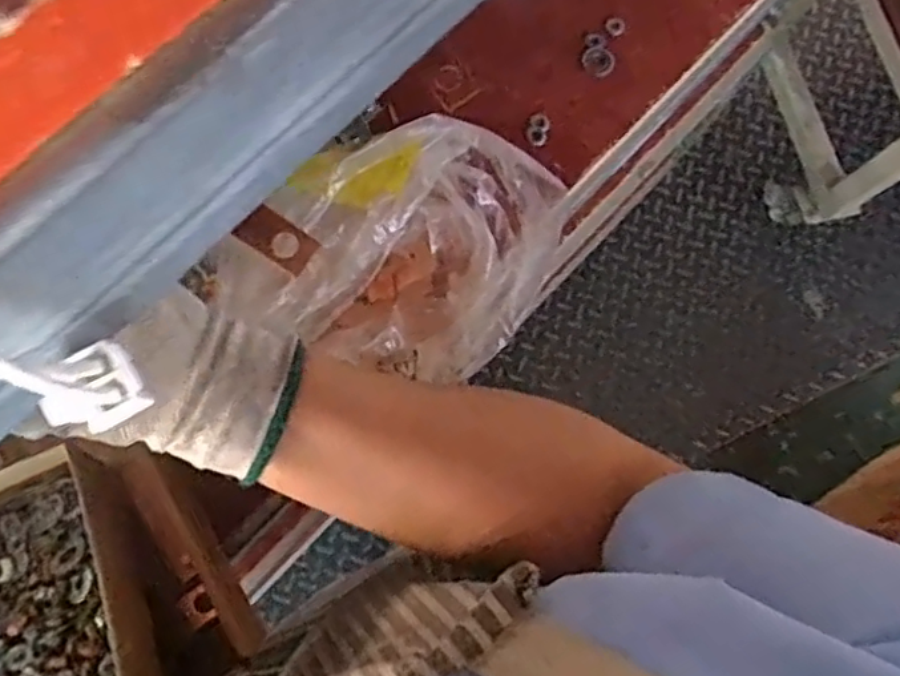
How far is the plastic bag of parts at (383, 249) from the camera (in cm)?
41.1
